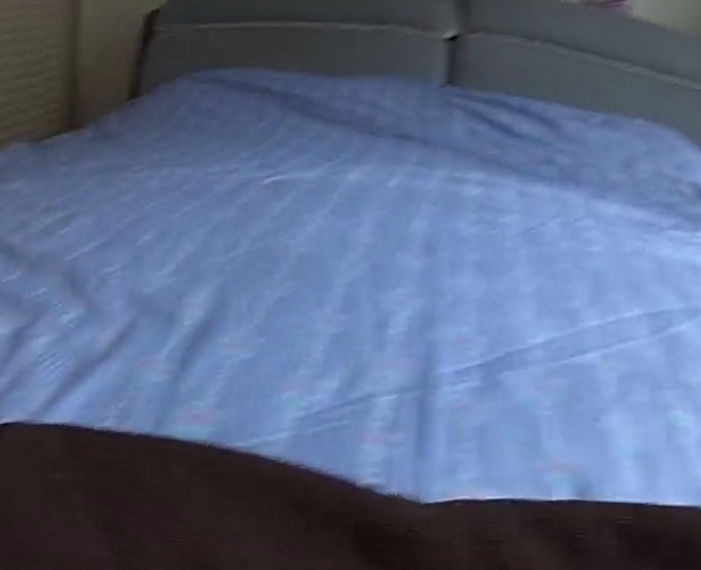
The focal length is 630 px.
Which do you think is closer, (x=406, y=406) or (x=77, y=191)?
(x=406, y=406)

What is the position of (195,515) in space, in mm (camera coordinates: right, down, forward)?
(-63, 89, 233)

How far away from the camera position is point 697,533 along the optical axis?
0.24 metres

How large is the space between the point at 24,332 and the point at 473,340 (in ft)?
1.14

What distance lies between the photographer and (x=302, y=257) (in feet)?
1.92

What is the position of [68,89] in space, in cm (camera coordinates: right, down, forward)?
(-106.4, -80.2, 218.0)

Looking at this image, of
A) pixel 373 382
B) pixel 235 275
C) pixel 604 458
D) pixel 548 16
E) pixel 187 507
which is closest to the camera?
pixel 187 507

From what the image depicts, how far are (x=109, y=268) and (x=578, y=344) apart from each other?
1.363 feet

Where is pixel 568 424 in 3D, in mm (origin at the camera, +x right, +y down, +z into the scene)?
(141, 87, 383)

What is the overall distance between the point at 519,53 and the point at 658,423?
1.48 metres

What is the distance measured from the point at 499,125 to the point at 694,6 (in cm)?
106.4

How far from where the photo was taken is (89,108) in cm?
220.3

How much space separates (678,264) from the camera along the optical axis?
28.00 inches

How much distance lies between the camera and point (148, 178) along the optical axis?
0.84 meters

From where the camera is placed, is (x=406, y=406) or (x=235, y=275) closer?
(x=406, y=406)

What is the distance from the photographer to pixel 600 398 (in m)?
0.41

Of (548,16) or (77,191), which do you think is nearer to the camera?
(77,191)

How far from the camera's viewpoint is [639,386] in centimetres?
43.6

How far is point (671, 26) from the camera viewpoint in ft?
5.78

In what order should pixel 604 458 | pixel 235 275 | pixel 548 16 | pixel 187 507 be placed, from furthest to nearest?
pixel 548 16 > pixel 235 275 > pixel 604 458 > pixel 187 507

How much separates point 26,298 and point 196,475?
1.119 ft

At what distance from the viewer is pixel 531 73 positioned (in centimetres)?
162.2

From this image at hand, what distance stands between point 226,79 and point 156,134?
0.43 meters
